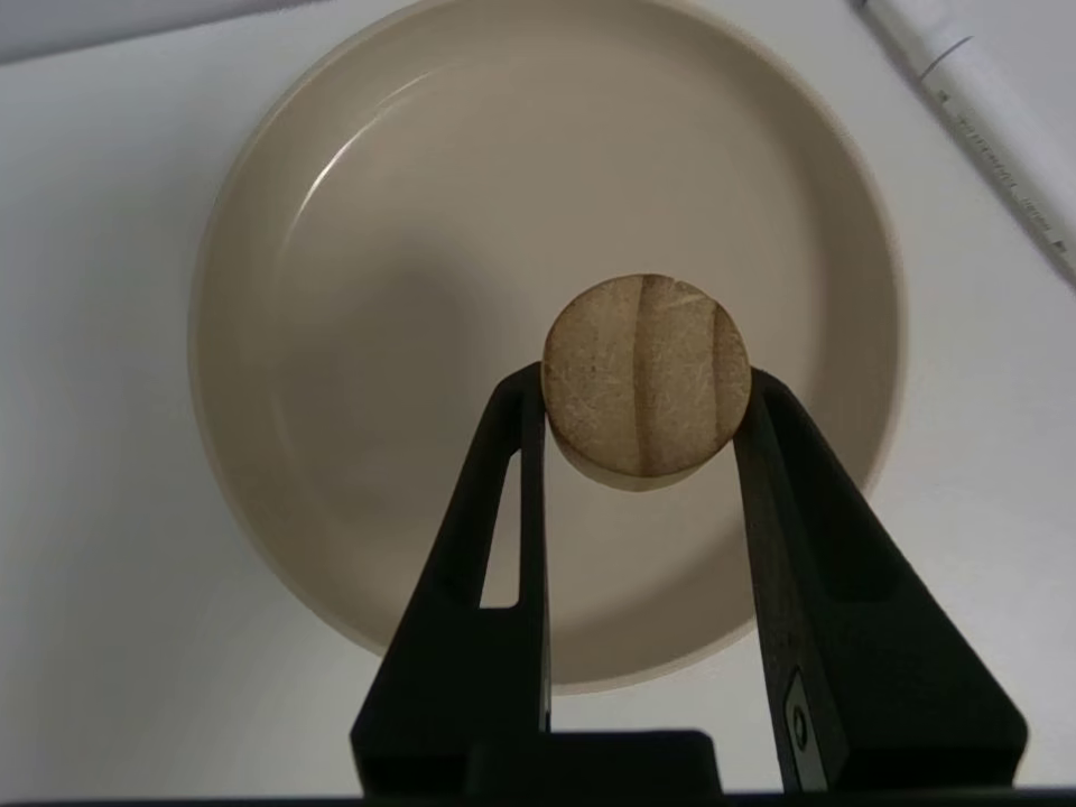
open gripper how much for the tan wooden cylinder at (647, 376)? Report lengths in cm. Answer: About 3.1 centimetres.
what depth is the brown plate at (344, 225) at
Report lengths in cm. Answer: About 24.5 centimetres.
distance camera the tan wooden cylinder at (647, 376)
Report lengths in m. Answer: About 0.107 metres.
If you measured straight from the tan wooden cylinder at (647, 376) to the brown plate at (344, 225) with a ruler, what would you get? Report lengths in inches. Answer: About 6.8 inches.
